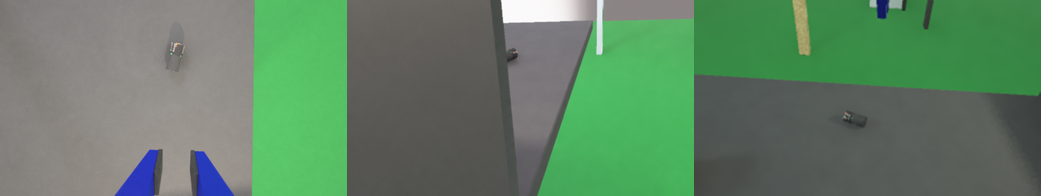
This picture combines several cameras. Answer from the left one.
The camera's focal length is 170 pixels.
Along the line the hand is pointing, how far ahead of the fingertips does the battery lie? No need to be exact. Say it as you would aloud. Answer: Twenty-three centimetres
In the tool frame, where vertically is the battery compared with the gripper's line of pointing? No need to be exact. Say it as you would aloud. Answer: Up: six centimetres
